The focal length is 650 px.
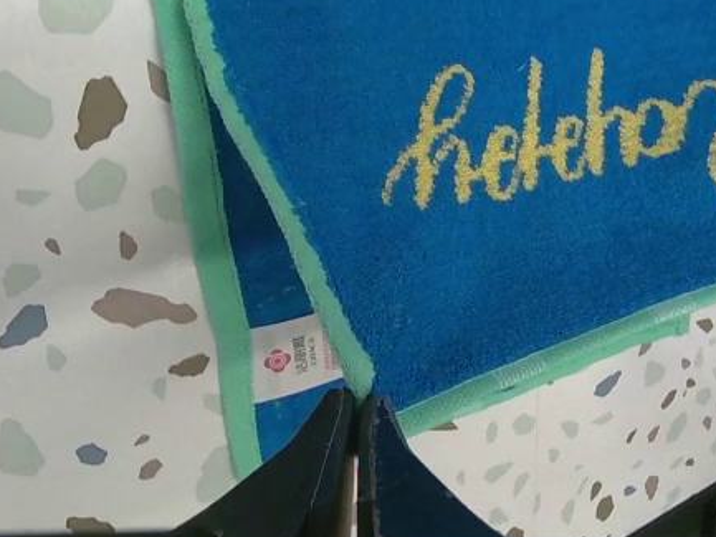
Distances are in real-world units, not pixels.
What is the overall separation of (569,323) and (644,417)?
222mm

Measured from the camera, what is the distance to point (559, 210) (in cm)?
19.2

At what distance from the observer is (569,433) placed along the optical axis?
0.326 meters

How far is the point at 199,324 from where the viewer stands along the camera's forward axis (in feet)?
0.704

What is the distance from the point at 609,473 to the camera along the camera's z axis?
1.168ft

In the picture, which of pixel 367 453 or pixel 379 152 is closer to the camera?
pixel 367 453

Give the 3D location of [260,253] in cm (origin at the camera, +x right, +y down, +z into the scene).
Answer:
(-3.2, -0.5, 21.5)

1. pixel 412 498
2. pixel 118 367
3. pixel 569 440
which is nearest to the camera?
pixel 412 498

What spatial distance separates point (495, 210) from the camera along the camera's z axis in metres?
0.188

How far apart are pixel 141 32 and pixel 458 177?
9.7cm

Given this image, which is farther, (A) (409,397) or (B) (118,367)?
(B) (118,367)

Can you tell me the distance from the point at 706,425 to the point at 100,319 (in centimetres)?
36.7

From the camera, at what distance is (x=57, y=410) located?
201 mm

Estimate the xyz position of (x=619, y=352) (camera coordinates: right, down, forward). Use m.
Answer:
(0.136, 0.044, 0.326)

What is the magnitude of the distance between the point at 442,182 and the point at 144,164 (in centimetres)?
8.7

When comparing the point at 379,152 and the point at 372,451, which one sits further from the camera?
the point at 379,152

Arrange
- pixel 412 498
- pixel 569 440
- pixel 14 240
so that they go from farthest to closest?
pixel 569 440, pixel 14 240, pixel 412 498

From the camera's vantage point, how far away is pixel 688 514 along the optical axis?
1.371 ft

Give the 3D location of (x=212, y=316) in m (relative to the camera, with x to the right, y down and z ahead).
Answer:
(-0.048, 0.016, 0.215)

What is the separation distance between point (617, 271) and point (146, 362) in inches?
5.87

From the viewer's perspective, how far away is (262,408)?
233mm

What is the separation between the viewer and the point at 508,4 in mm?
220

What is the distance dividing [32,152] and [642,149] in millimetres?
187
